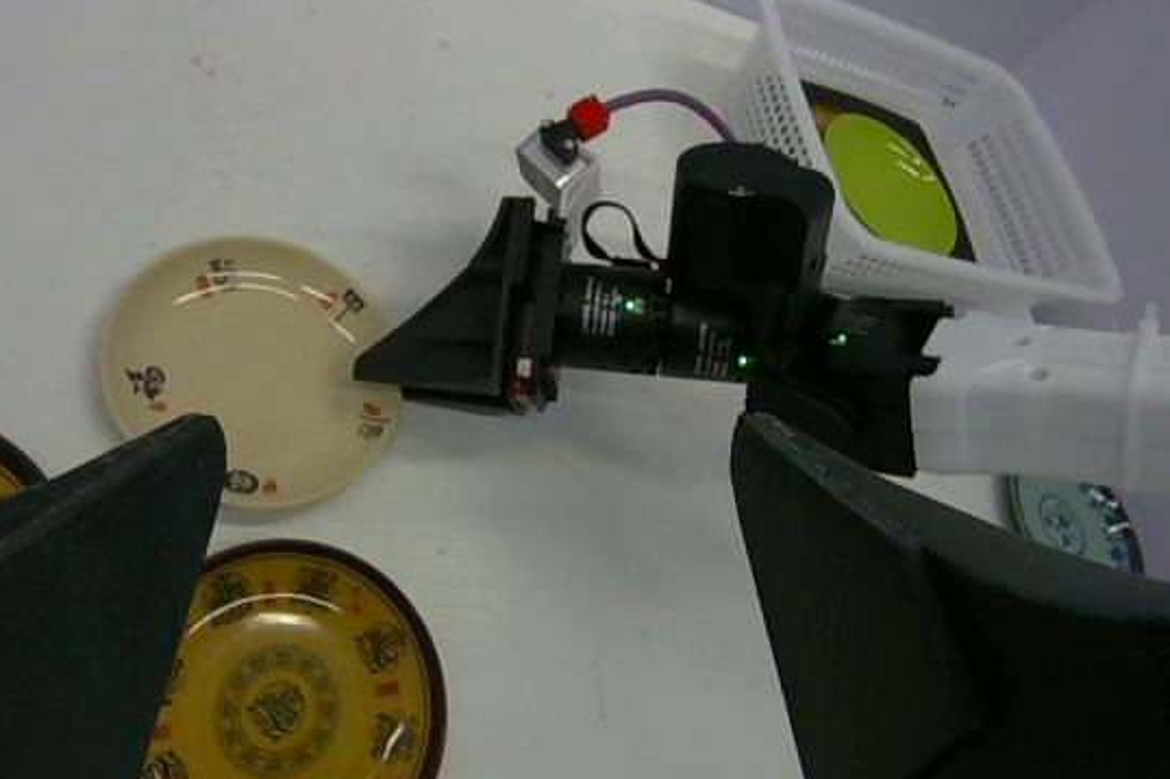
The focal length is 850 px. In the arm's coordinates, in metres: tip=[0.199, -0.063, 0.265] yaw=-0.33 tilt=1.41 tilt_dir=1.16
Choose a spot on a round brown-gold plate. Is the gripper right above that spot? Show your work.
Round brown-gold plate: at (296, 740)
Going straight down, the gripper lands at: (222, 658)
Error right in the picture ≈ 0.037 m
Error up in the picture ≈ -0.032 m
Picture right, in the arm's axes = (cos(yaw), sin(yaw)) = (cos(-0.33), sin(-0.33)) = (0.946, -0.324)
Picture up, in the arm's axes = (-sin(yaw), cos(yaw)) = (0.324, 0.946)
Move = error right · picture right + error up · picture up = 0.037 · (0.946, -0.324) + (-0.032) · (0.324, 0.946) = (0.025, -0.042) m
New position = tip + move = (0.199, -0.063) + (0.025, -0.042) = (0.224, -0.105) m
Distance to move = √(0.025² + (-0.042)²) = 0.049 m
Lined up (within 0.02 m)? 0.049 ≥ 0.02, so no
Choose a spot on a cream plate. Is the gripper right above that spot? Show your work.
Cream plate: at (244, 329)
Going straight down, the gripper lands at: (222, 658)
Error right in the picture ≈ -0.013 m (measured in the arm's xy plane; from this camera angle, the point appears right of the landing spot)
Error up in the picture ≈ 0.162 m
Picture right, in the arm's axes = (cos(yaw), sin(yaw)) = (cos(-0.33), sin(-0.33)) = (0.946, -0.324)
Picture up, in the arm's axes = (-sin(yaw), cos(yaw)) = (0.324, 0.946)
Move = error right · picture right + error up · picture up = -0.013 · (0.946, -0.324) + 0.162 · (0.324, 0.946) = (0.040, 0.157) m
New position = tip + move = (0.199, -0.063) + (0.040, 0.157) = (0.239, 0.094) m
Distance to move = √(0.040² + 0.157²) = 0.162 m
Lined up (within 0.02 m)? 0.162 ≥ 0.02, so no
